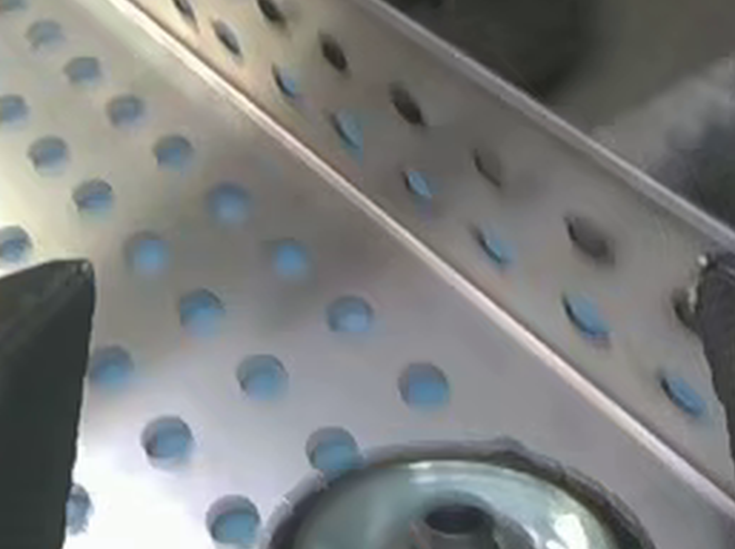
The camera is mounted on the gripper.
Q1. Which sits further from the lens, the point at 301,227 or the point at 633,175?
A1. Ranking the point at 633,175 and the point at 301,227 by depth, the farther comes out as the point at 301,227.

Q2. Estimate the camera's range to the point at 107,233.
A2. The camera sees the point at 107,233 at a depth of 168 millimeters.

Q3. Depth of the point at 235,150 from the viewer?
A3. The z-distance from the camera to the point at 235,150 is 178 millimeters.

